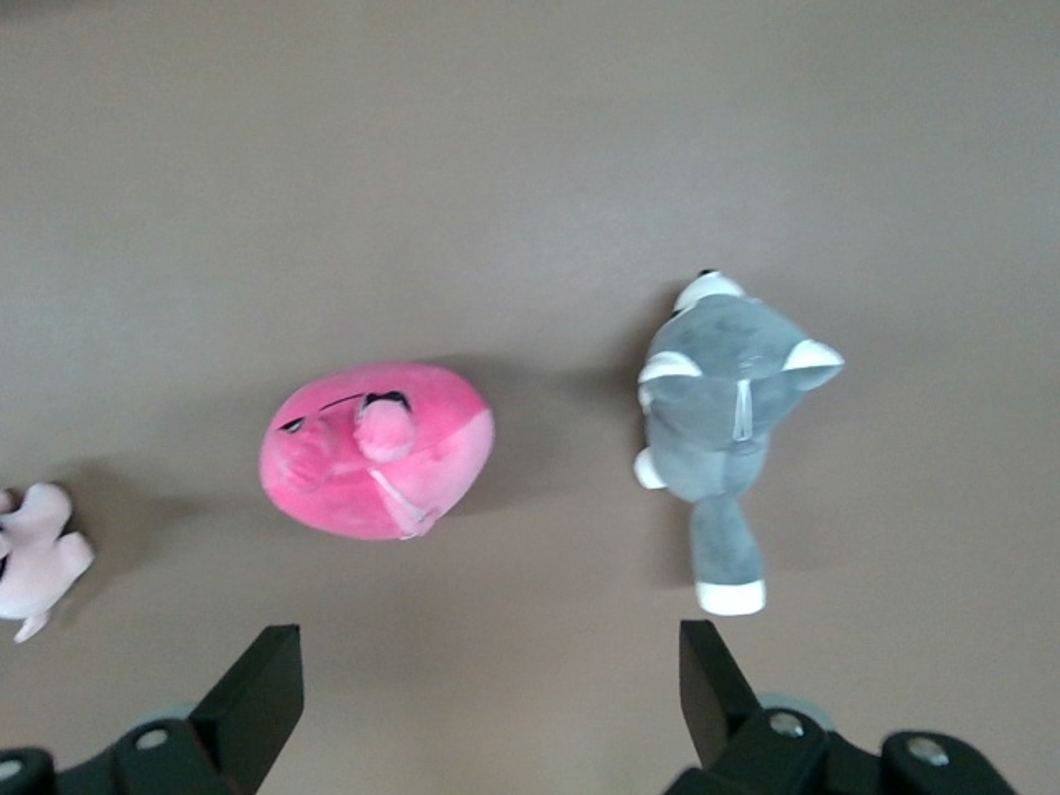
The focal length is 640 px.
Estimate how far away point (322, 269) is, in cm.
58.9
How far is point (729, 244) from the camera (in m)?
0.582
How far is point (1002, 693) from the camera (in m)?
0.644
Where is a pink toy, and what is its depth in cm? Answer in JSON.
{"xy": [42, 562], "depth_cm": 58.0}
